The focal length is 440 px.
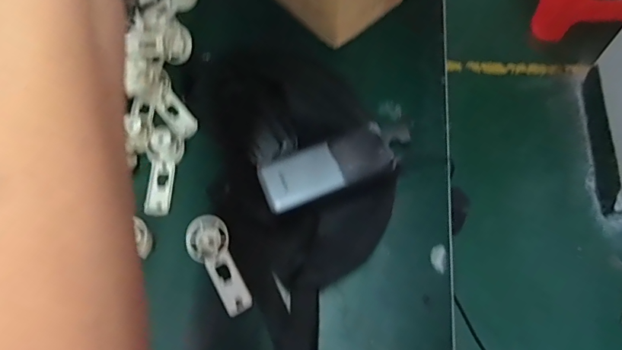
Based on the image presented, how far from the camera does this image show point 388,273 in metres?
0.431

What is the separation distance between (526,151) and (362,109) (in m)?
1.031

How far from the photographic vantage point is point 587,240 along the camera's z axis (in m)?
1.169

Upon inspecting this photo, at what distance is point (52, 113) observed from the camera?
0.425 feet

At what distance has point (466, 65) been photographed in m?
1.428

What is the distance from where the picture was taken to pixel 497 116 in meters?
1.368

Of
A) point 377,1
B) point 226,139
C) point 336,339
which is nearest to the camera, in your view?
point 336,339

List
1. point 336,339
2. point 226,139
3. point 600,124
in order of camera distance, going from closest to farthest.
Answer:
1. point 336,339
2. point 226,139
3. point 600,124

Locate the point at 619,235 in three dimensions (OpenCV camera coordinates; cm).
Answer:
(83.6, 16.4, 117.4)

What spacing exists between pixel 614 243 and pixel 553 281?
0.199 metres

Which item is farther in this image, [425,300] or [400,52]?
[400,52]

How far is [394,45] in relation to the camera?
547mm

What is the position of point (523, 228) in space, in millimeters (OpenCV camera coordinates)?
(594, 150, 1214)

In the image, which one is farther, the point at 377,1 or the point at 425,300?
the point at 377,1

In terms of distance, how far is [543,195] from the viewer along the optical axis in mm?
1250

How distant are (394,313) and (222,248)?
6.97 inches

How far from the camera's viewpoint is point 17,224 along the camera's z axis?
0.375 feet

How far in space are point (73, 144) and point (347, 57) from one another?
0.440 m

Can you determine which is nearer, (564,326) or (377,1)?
(377,1)

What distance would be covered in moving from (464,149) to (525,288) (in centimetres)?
43.3

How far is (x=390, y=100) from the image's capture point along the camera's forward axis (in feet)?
1.661

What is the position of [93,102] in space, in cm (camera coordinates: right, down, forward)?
(-7.1, -2.4, 14.2)

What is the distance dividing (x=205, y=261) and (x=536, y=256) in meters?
1.047
